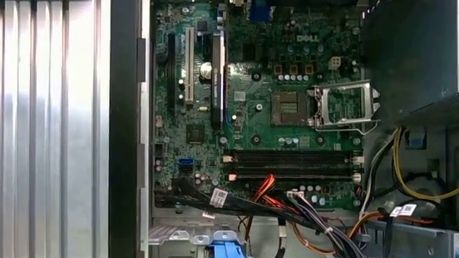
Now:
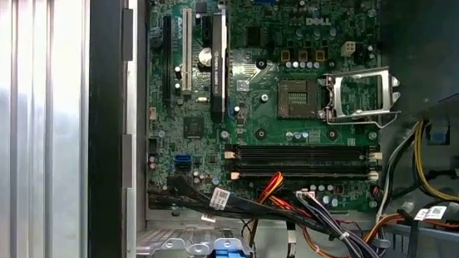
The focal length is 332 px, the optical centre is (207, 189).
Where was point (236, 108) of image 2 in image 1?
[233, 117]
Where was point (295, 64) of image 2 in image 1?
[287, 77]
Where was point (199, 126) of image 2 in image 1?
[200, 132]
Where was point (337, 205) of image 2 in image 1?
[324, 204]
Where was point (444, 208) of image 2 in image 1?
[414, 206]
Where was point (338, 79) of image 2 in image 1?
[325, 90]
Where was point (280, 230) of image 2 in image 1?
[273, 226]
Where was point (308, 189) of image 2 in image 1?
[298, 189]
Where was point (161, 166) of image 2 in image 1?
[166, 169]
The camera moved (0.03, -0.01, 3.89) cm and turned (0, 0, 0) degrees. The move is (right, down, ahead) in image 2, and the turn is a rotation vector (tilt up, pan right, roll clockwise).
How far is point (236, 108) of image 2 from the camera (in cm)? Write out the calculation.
In image 1: (233, 117)
Lens distortion: small
With the camera's turn undone = (233, 117) rotated by (0, 0, 0) degrees = (233, 117)
Shift in y = 117 - 108 = 9 px, too small to triangulate
Estimated depth ~ 34.3 cm
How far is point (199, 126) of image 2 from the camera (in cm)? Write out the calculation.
In image 1: (200, 132)
Lens distortion: small
With the camera's turn undone = (200, 132) rotated by (0, 0, 0) degrees = (200, 132)
Shift in y = 132 - 126 = 6 px, too small to triangulate
Estimated depth ~ 34.7 cm
